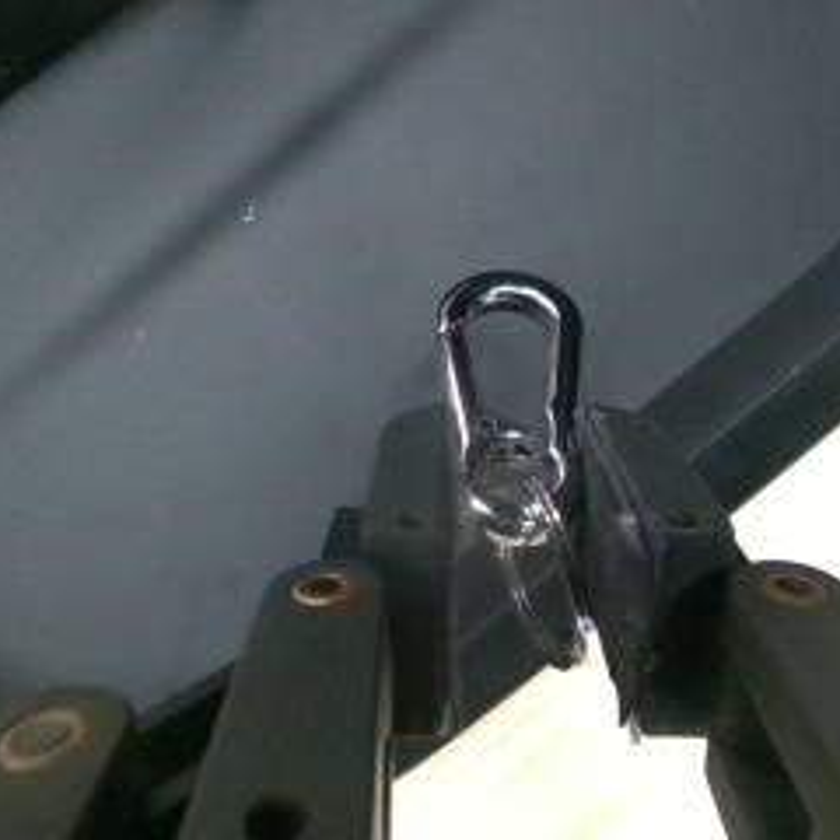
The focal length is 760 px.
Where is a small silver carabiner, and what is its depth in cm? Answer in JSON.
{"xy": [502, 446], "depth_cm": 10.5}
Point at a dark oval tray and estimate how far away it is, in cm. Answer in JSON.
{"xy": [96, 232], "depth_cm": 15.2}
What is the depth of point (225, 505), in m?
0.16
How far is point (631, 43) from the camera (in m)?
0.16
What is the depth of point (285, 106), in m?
0.15
